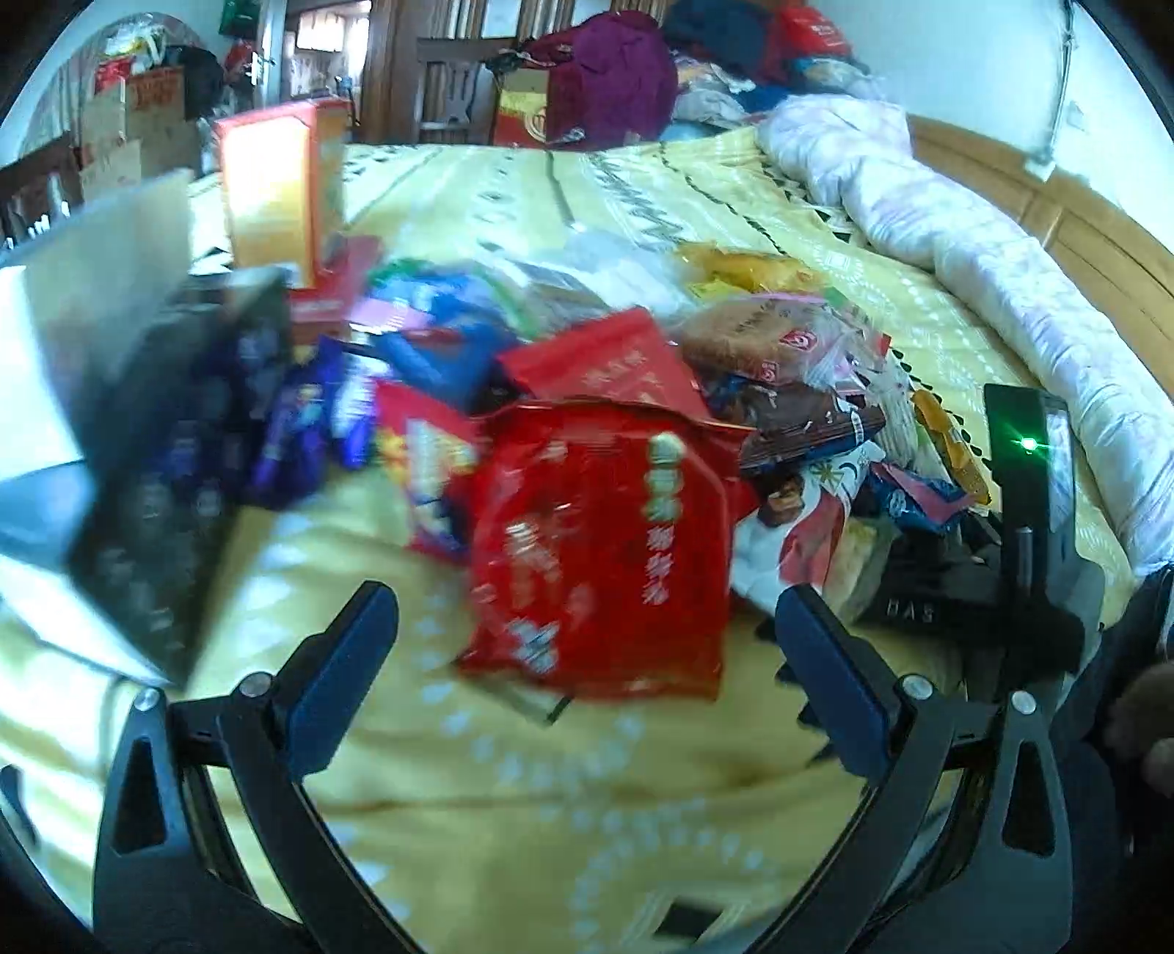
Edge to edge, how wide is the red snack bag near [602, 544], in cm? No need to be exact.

7cm

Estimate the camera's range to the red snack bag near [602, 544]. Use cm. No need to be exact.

11cm

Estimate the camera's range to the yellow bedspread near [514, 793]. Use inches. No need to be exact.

4in

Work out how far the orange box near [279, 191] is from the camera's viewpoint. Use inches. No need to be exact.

8in

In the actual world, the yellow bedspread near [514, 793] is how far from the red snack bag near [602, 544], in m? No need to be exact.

0.08m

